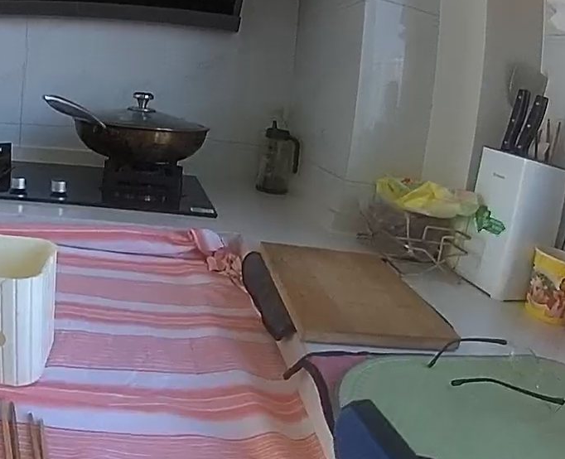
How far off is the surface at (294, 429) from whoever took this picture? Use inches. 19.5 inches
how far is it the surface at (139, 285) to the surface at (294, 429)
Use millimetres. 385 millimetres
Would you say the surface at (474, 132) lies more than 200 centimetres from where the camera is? No
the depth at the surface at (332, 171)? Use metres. 1.159 metres
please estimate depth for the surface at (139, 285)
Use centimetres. 77.1 centimetres
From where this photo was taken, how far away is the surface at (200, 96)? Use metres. 1.436 metres
